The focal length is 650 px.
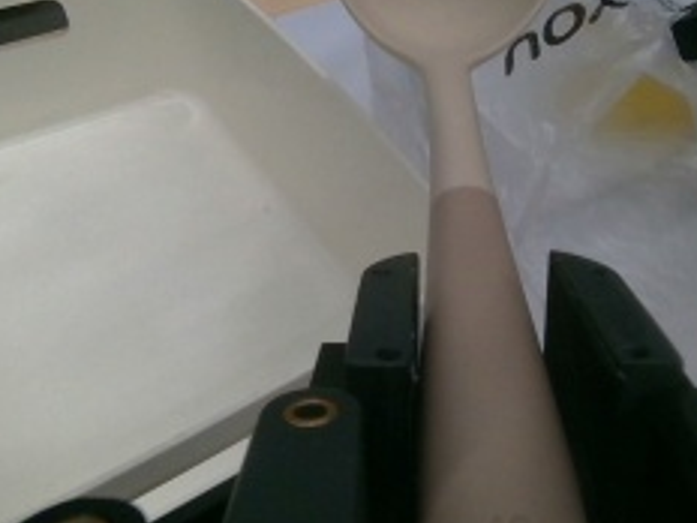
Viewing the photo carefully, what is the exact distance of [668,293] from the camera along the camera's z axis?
32.0 centimetres

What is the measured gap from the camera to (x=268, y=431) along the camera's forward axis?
7.0 centimetres

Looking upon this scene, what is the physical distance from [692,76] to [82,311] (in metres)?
0.323

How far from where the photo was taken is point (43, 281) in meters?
0.323

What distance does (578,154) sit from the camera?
38.9cm

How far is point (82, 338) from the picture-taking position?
0.993 ft

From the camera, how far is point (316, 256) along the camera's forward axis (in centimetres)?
33.0

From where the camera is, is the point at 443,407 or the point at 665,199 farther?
the point at 665,199

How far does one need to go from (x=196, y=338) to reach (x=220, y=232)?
6.4 centimetres

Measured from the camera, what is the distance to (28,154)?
0.378 m

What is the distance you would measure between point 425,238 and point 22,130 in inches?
10.21

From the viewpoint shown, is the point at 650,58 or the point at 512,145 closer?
the point at 650,58

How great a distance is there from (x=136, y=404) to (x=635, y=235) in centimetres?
26.5

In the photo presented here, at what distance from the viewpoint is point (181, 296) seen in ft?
1.042

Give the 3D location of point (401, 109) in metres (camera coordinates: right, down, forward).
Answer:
(0.034, -0.094, 0.404)

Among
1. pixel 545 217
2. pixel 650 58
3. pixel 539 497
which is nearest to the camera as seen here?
pixel 539 497

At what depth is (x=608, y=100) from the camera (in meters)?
0.335

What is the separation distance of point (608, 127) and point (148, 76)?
28.5 centimetres

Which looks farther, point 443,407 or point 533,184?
point 533,184

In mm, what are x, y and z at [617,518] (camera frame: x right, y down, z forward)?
(32, 30, 73)

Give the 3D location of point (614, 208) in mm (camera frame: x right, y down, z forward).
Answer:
(153, -30, 360)

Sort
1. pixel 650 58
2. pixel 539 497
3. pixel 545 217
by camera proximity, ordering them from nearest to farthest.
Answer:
pixel 539 497
pixel 650 58
pixel 545 217
